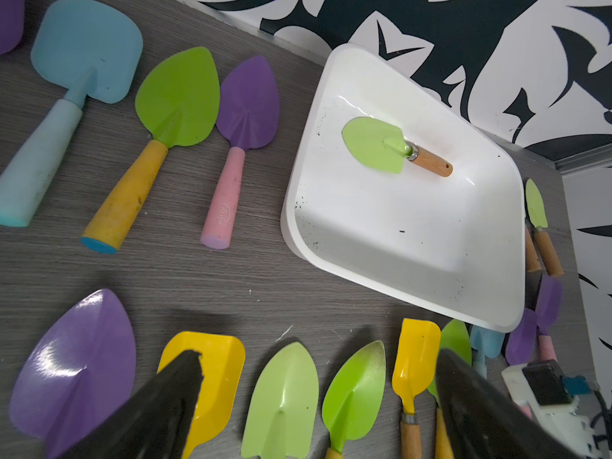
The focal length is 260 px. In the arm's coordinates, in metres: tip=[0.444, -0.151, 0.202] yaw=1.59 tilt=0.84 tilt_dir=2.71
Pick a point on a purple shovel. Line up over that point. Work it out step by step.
Purple shovel: at (247, 121)
Spot straight below the gripper: (233, 322)
Offset right in the picture ≈ -0.001 m
Offset up in the picture ≈ 0.201 m
Picture right, in the arm's axes = (cos(yaw), sin(yaw)) = (cos(1.59), sin(1.59)) = (-0.019, 1.000)
Picture up, in the arm's axes = (-sin(yaw), cos(yaw)) = (-1.000, -0.019)
Move = offset right × picture right + offset up × picture up = -0.001 × (-0.019, 1.000) + 0.201 × (-1.000, -0.019) = (-0.201, -0.005) m
Target = tip + move = (0.444, -0.151) + (-0.201, -0.005) = (0.243, -0.156) m
Length of the move = √((-0.201)² + (-0.005)²) = 0.201 m
Lined up before moving (within 0.02 m)? 0.201 ≥ 0.02, so no
